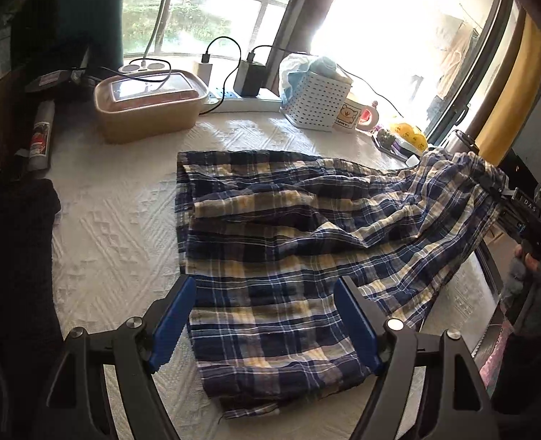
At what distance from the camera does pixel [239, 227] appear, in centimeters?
Pixel [239, 227] sits about 19.5 cm away.
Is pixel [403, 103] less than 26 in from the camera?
nope
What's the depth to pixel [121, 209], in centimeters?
About 18.3 cm.
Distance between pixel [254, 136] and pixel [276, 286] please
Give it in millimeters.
Best guess: 246 mm.
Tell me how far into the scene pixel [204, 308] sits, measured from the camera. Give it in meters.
0.149 m from the camera.
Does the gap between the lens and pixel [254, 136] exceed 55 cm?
nope
